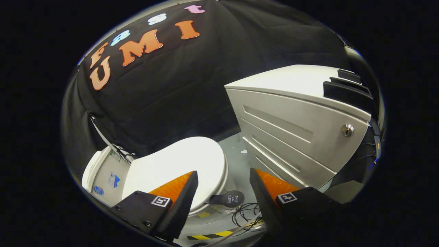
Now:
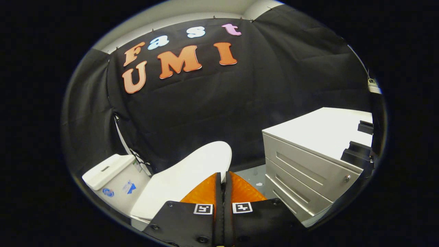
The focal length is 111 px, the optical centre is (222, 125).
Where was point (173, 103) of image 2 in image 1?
[140, 85]
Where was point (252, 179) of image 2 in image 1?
[237, 147]
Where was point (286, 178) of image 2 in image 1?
[263, 136]
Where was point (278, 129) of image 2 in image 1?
[241, 82]
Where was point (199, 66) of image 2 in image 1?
[160, 44]
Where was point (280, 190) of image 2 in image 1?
[262, 155]
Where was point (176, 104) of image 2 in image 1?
[143, 85]
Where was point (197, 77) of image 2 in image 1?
[159, 55]
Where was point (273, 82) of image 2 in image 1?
[239, 47]
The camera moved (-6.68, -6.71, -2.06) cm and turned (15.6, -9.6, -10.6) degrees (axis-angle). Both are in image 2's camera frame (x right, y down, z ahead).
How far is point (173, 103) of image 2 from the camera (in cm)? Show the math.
Match in image 1: (140, 85)
Lens distortion: too large to triangulate
Depth ≈ 89.8 cm
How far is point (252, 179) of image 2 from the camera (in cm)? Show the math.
Match in image 1: (237, 147)
Lens distortion: too large to triangulate
Depth ≈ 114.6 cm
